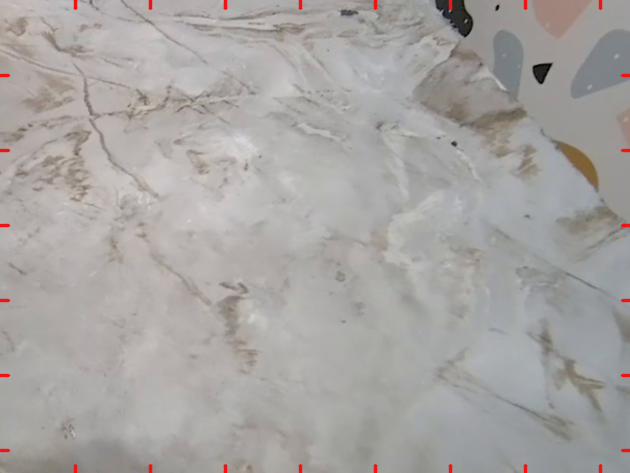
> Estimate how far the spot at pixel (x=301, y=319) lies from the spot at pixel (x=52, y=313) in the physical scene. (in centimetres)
9
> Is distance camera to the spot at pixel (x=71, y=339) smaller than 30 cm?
yes
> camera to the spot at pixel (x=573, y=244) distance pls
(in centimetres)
28
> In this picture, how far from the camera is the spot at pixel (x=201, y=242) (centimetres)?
23
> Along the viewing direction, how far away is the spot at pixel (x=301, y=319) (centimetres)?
22
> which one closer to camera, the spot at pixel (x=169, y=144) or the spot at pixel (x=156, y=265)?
spot at pixel (x=156, y=265)
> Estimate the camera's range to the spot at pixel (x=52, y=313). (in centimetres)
18
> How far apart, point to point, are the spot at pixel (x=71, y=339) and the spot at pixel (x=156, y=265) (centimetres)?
4
